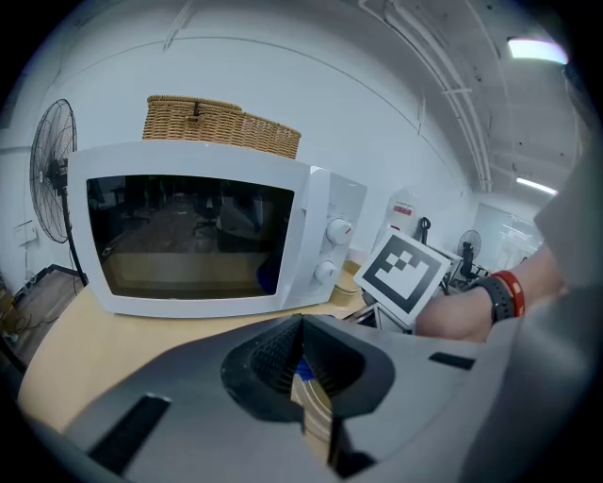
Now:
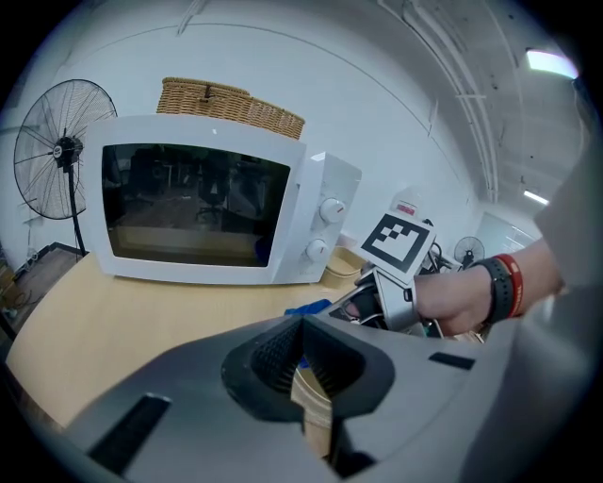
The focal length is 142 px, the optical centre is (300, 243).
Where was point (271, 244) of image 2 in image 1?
[278, 272]
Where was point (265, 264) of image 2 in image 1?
[273, 292]
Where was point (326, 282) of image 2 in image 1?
[335, 300]
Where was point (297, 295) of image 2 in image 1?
hidden
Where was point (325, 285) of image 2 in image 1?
[334, 303]
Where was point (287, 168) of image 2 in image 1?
[291, 192]
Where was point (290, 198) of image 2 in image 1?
[296, 224]
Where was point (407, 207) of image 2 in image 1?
[404, 207]
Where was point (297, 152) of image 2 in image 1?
[300, 175]
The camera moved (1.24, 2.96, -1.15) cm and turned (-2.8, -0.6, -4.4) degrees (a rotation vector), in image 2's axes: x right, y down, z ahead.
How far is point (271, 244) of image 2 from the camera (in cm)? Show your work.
Same point in image 1: (278, 272)
Lens distortion: small
Corrected for the turn = (278, 272) rotated by (2.8, 0.6, 4.4) degrees = (278, 263)
Shift in y = 263 - 244 = 19 px
Pixels from centre = 263 - 243 = 20 px
Depth = (focal length * move down - pixels from centre * move ahead) / shift = (142 * 2.96 - 20 * (-1.15)) / 19 = (420.32 - (-23)) / 19 = 443.32 / 19 = 23.3 cm
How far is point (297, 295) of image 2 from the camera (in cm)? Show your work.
Same point in image 1: hidden, so can't triangulate
Depth by eye ≈ 27.6 cm
